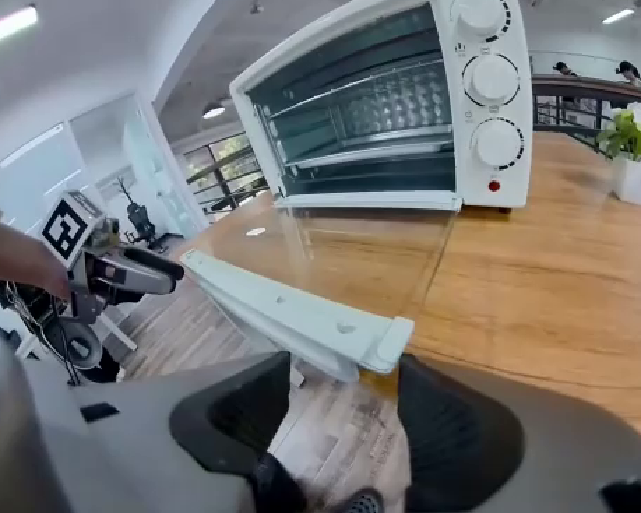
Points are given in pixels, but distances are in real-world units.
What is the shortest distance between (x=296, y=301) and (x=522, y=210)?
296 mm

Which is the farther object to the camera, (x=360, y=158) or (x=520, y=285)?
(x=360, y=158)

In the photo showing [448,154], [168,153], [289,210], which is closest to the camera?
[448,154]

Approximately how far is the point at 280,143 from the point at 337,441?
38.23 inches

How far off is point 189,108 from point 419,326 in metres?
5.867

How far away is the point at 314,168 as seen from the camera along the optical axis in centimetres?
40.7

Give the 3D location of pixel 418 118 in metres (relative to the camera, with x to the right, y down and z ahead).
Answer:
(0.200, -0.296, 0.367)

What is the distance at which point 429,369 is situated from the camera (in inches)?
2.67

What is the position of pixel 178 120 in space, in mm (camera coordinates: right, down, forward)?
(-3300, -2992, 3871)

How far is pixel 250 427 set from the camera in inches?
2.59

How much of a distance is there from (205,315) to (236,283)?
1715 mm

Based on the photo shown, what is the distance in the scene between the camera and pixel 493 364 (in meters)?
0.100

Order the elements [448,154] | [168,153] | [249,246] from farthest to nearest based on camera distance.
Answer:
[168,153] → [249,246] → [448,154]

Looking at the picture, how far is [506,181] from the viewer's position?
0.533ft

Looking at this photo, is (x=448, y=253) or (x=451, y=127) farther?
(x=451, y=127)

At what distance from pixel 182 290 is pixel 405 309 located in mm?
2526

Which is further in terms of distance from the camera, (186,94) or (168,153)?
(186,94)

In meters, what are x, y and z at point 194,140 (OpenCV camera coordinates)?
(-3.295, -2.918, 4.686)

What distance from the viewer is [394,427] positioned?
62.2 centimetres

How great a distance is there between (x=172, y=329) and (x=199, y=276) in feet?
6.160

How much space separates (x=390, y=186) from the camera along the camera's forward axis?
293 millimetres

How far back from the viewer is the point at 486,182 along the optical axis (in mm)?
178

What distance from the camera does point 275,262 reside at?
29.2cm
